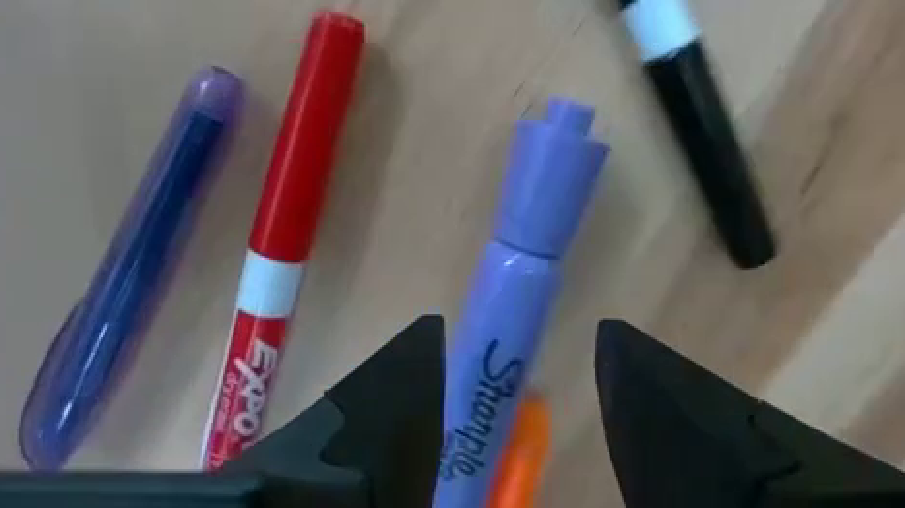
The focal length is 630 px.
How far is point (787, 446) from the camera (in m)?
0.065
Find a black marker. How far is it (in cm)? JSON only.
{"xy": [685, 82], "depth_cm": 11.8}
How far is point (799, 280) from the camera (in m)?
0.138
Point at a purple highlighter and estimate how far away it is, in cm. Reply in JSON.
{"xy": [528, 237], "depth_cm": 11.9}
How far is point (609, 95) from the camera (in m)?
0.127
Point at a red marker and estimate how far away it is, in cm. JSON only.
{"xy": [295, 179], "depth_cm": 11.7}
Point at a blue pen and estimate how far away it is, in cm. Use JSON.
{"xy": [132, 307], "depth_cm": 12.3}
